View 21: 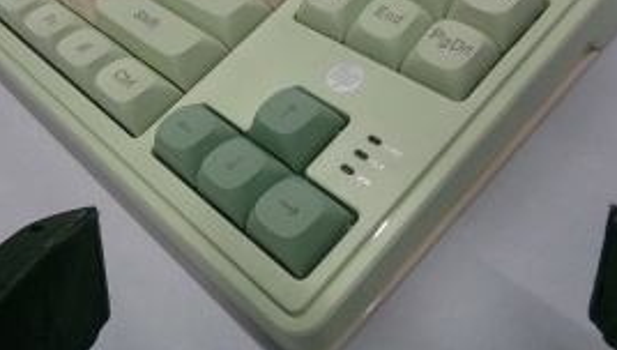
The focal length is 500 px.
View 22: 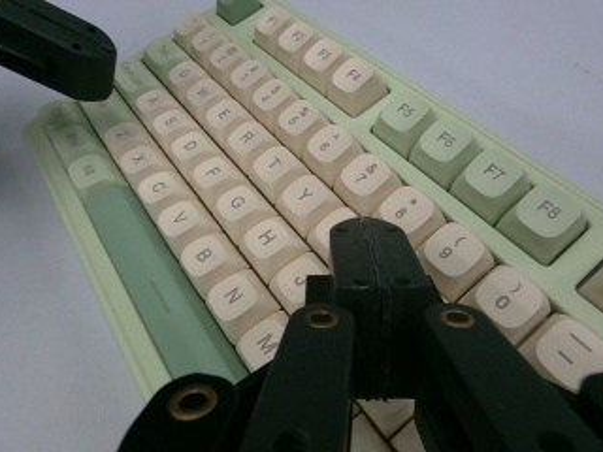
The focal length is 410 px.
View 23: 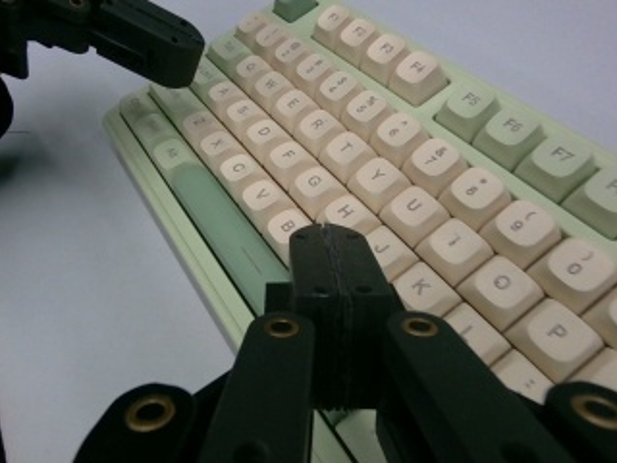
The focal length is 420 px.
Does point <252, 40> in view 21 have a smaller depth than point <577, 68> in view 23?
yes
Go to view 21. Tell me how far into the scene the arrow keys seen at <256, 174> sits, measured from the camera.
approximately 11.4 centimeters
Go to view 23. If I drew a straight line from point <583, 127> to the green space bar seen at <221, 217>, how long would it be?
approximately 16.6 centimeters
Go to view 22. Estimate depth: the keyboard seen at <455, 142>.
approximately 12.9 centimeters
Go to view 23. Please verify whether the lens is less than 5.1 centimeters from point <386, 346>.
no
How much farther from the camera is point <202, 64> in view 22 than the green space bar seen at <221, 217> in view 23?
3.3 centimeters
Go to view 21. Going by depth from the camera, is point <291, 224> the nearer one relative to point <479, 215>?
yes
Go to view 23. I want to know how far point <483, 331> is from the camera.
approximately 12.3 centimeters
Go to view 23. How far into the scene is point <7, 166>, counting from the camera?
approximately 24.6 centimeters
